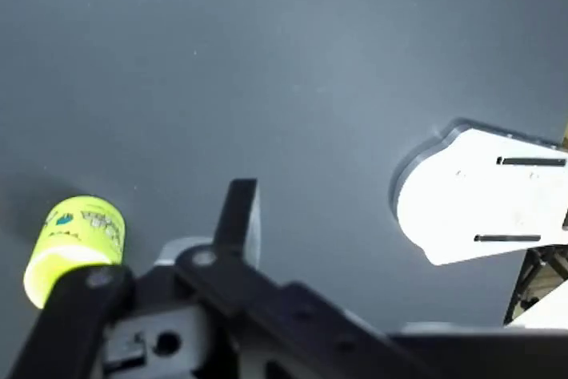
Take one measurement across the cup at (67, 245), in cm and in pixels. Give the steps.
Actual size ≈ 11.3 cm
Endpoints: (26, 269), (120, 215)
Apparent size = sqrt((120 - 26)^2 + (269 - 215)^2) = 108 px
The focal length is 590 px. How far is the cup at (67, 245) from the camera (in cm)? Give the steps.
Distance = focal length * actual size / apparent size = 590 * 11.3 / 108 = 61.7 cm
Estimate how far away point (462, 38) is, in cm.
65.2
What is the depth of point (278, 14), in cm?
59.9
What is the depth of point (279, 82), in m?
0.630
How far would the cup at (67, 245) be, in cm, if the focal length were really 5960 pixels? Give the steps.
Distance = focal length * actual size / apparent size = 5960 * 11.3 / 108 = 623.6 cm
